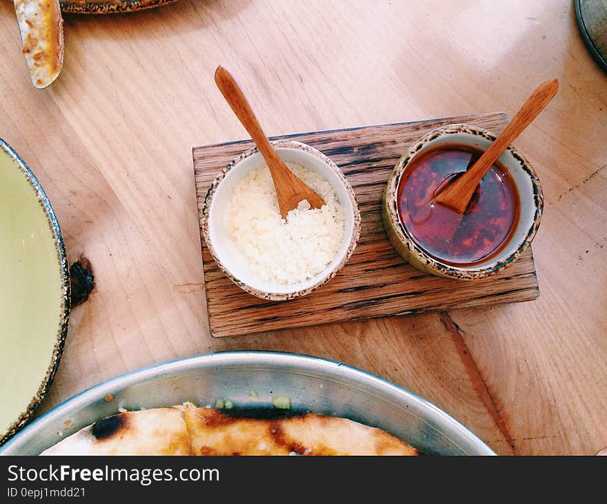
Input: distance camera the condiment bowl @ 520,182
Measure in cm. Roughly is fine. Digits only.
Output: 32
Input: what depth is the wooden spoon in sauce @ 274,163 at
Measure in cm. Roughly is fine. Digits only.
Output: 32
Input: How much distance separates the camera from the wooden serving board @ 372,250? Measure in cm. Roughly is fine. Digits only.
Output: 35
